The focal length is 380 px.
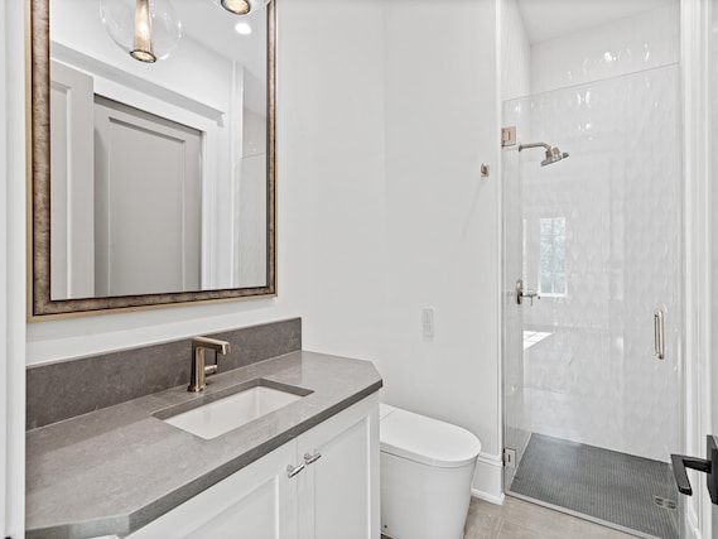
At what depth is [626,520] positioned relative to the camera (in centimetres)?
182

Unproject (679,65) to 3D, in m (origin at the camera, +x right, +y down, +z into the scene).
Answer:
(1.58, -1.01, 1.85)

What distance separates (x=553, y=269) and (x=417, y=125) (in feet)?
3.96

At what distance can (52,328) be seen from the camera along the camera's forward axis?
102cm

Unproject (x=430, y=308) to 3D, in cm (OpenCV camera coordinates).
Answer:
(43, 23, 227)

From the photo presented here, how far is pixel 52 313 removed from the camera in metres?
1.00

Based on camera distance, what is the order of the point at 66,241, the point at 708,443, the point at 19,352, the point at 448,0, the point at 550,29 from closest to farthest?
the point at 19,352
the point at 708,443
the point at 66,241
the point at 448,0
the point at 550,29

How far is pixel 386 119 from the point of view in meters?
2.42

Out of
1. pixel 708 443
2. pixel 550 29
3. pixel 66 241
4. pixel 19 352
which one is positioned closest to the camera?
pixel 19 352

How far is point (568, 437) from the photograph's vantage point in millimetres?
2373

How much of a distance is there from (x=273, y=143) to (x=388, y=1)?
57.8 inches

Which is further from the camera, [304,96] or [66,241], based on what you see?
[304,96]

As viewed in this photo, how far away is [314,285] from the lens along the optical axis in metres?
1.90

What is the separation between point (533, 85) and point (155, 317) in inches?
119

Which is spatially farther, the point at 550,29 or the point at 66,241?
the point at 550,29

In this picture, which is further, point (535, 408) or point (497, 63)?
point (535, 408)

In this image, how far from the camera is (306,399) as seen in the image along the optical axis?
1.13 metres

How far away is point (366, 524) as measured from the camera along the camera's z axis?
1.28 metres

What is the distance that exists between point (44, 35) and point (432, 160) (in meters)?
1.76

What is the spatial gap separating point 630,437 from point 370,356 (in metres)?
1.61

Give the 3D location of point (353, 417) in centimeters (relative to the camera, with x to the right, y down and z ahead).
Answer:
(-1, 47, 122)

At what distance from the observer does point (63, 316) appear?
1025 mm

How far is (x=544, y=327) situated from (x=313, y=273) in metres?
1.52
